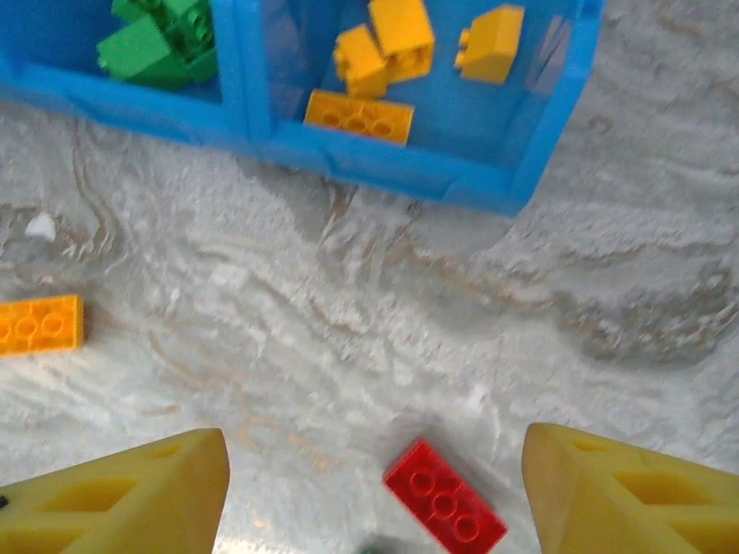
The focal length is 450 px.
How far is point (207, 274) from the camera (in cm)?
28.8
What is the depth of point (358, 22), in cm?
30.8
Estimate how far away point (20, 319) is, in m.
0.267
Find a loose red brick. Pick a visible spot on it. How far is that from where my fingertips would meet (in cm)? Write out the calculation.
Where the fingertips would meet: pixel (376, 448), depth ≈ 9.3 cm
Loose red brick: pixel (445, 508), depth ≈ 24.2 cm
Forward = object depth − fingertip depth = 24.2 − 9.3 = 14.9 cm
Right of the fingertips ≈ 3.9 cm
Down from the fingertips ≈ 8.9 cm
Distance = √(forward² + right² + down²) = √(14.9² + 3.9² + 8.9²) = 17.8 cm
